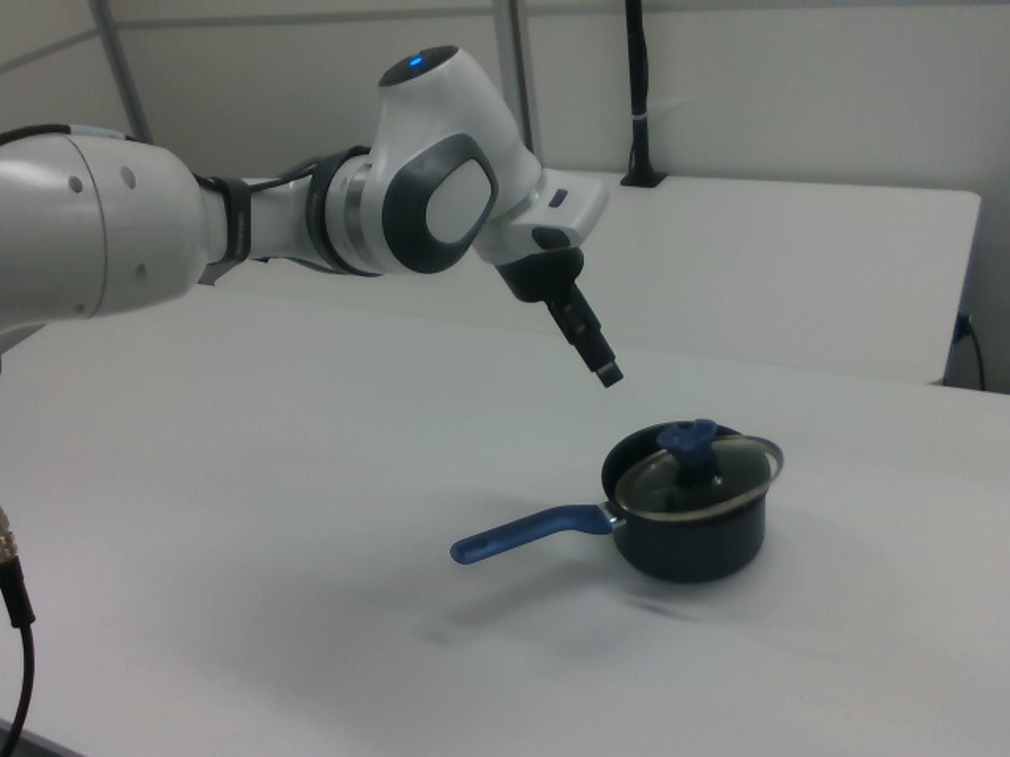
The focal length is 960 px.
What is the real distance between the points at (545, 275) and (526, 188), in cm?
8.5
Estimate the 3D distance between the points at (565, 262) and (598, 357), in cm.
9.6
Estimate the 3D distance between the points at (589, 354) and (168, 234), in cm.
41.2
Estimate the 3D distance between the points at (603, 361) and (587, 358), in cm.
1.9
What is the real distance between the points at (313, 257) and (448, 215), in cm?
13.7
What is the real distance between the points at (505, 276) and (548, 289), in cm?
4.0
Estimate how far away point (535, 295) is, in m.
0.855
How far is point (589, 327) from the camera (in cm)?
84.5
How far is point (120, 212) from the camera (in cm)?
54.3
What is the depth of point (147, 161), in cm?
56.7
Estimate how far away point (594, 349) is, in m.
0.864
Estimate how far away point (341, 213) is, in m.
0.737
